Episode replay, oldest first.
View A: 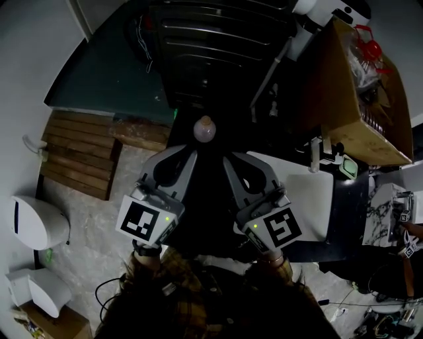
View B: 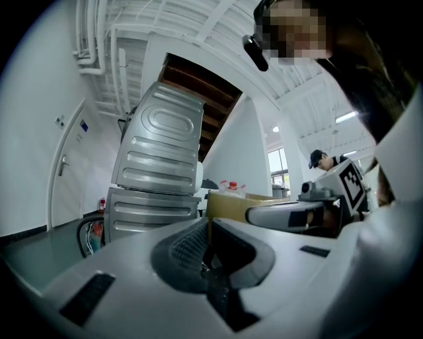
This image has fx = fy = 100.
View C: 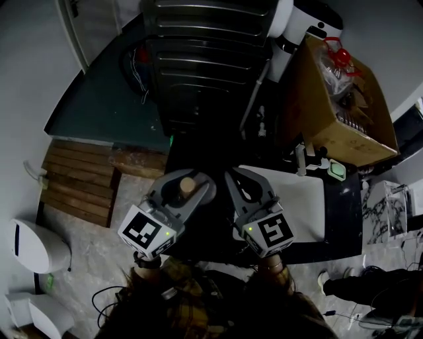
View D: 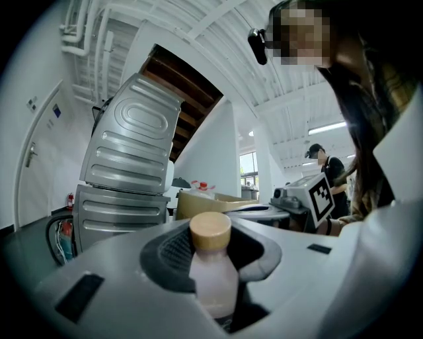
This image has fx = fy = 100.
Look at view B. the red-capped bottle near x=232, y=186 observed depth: 31.3 inches.
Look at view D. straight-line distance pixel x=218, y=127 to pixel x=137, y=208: 60.3 inches.
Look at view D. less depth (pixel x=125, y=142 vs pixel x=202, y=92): Pixel x=125, y=142.
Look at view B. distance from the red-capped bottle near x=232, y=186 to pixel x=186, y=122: 23.5 inches.
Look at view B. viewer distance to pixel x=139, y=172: 17.6 inches.
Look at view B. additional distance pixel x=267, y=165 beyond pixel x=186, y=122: 16.0 inches.
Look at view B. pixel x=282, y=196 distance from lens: 56.3 inches.
